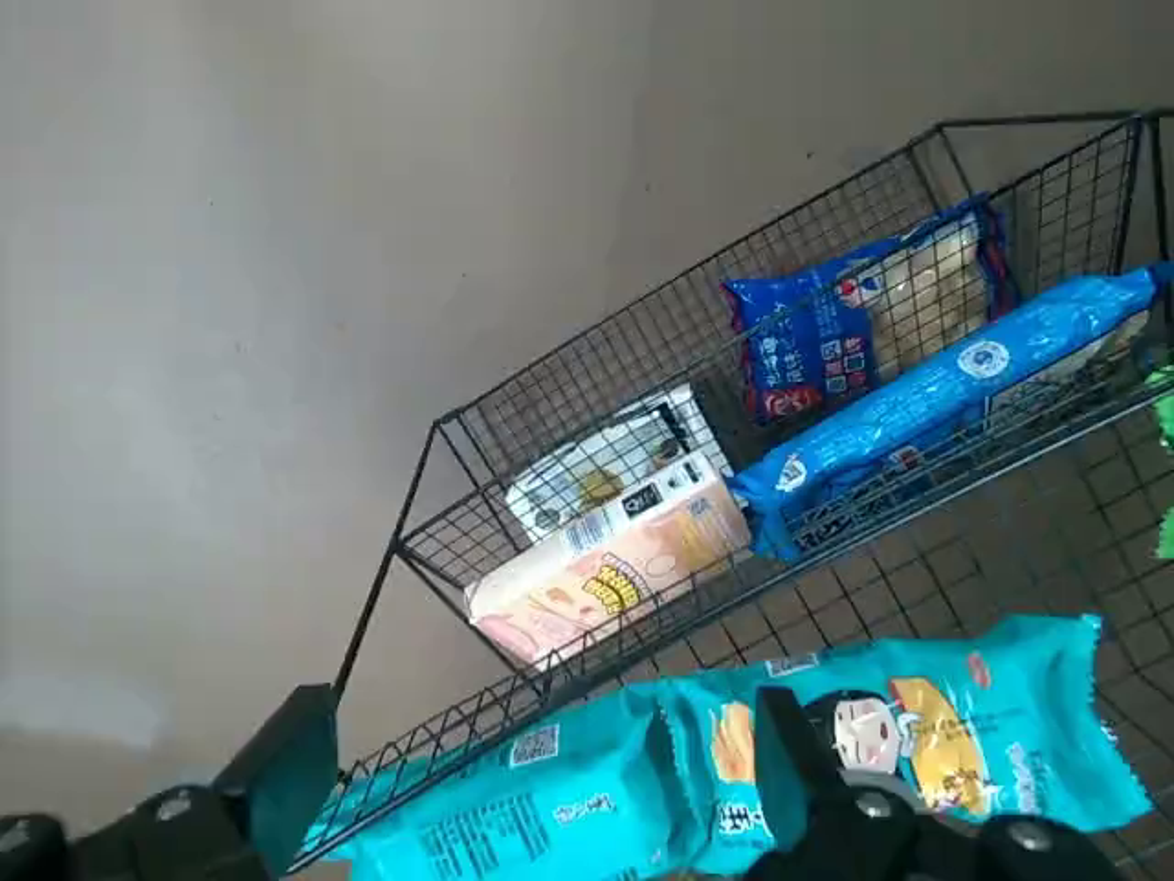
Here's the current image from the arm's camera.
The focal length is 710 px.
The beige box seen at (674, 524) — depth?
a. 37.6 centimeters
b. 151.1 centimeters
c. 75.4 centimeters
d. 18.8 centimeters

a

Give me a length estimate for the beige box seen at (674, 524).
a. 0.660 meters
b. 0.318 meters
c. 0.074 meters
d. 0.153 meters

d

